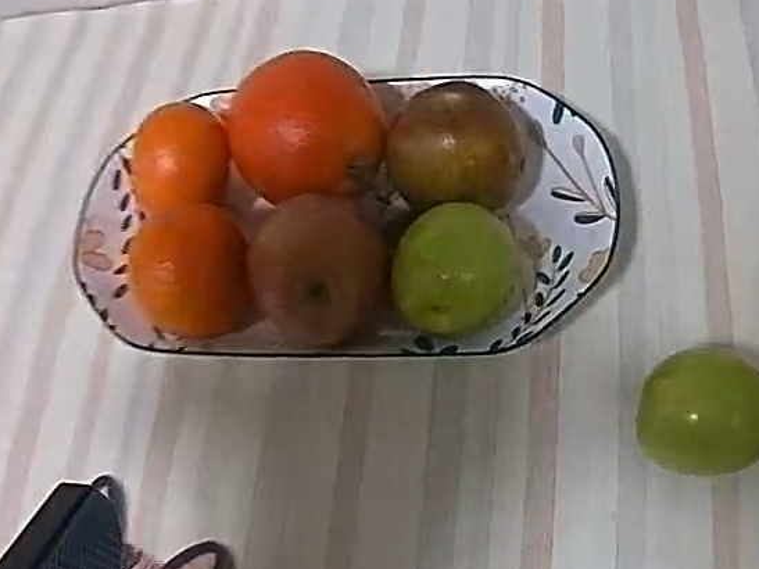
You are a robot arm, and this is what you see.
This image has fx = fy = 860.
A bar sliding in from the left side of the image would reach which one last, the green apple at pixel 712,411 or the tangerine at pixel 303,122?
The green apple
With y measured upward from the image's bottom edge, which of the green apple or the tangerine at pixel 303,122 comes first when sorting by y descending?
The tangerine
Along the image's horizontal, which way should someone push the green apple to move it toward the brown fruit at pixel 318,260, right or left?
Left
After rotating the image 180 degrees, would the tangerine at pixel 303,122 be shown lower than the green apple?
Yes
